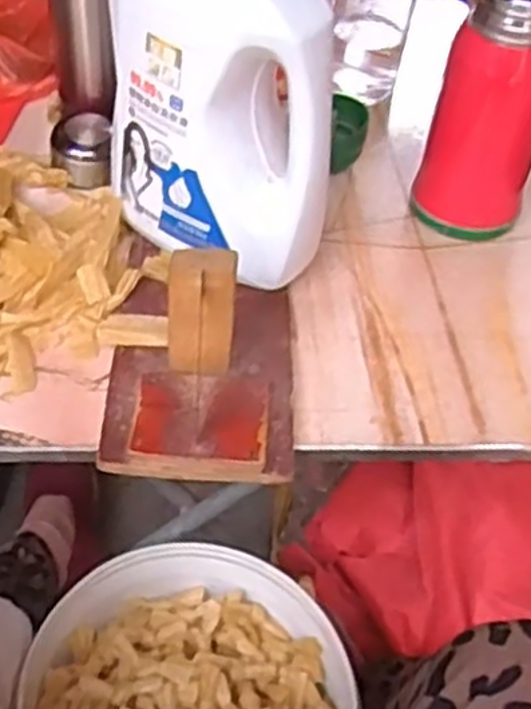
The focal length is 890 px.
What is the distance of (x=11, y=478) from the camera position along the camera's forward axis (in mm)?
1100

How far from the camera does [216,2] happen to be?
0.501 m

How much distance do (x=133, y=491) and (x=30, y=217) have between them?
19.85 inches

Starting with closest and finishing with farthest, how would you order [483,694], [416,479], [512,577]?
[483,694]
[512,577]
[416,479]

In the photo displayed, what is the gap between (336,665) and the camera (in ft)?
2.422

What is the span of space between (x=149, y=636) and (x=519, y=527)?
1.318ft

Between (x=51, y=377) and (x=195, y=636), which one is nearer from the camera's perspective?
(x=51, y=377)

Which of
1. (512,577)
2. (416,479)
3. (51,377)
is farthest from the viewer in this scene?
(416,479)

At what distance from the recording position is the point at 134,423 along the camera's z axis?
1.773 ft

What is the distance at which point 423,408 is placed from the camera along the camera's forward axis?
1.959 feet

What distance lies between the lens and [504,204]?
2.289 ft

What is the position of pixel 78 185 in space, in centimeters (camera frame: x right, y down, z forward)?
(-15.6, -14.1, 72.6)

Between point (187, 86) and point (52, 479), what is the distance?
64.5 cm

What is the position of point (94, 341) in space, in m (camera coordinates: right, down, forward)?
(-0.118, -0.009, 0.608)

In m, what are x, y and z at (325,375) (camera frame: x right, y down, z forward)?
(0.040, 0.014, 0.609)

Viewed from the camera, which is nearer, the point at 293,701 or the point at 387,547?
the point at 293,701

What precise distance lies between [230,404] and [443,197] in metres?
0.261

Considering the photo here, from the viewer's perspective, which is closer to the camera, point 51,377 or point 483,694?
point 483,694

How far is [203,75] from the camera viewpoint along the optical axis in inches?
20.93

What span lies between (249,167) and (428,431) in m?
0.208

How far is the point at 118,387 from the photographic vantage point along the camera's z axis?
574mm

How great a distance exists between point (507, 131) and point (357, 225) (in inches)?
5.22

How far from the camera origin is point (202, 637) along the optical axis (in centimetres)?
77.8
